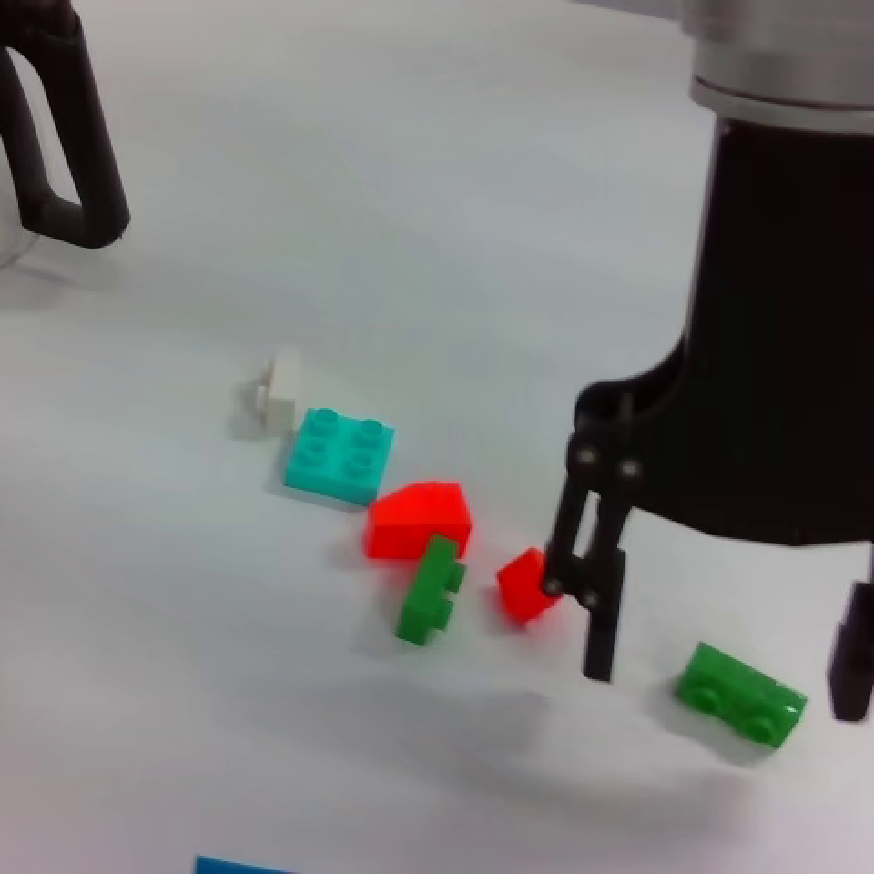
I'd like to know the width of the green block seen at (x=740, y=692). I need it in cm. Digits only.

1.7

distance from camera to the green block seen at (x=740, y=692), in cm? Digits only.

30.6

